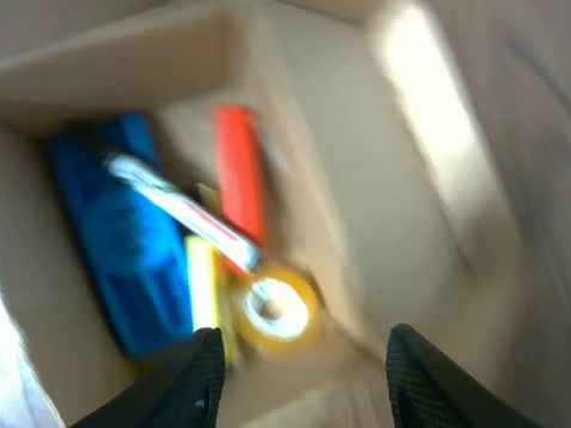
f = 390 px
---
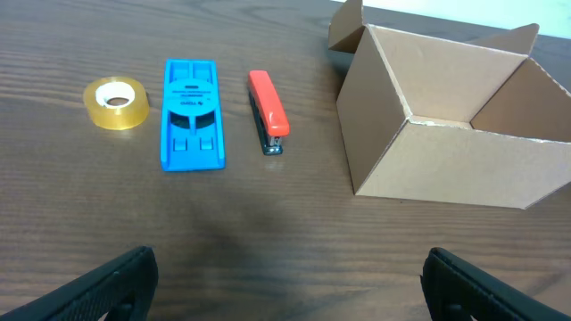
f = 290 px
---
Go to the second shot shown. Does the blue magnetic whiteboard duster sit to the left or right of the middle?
Left

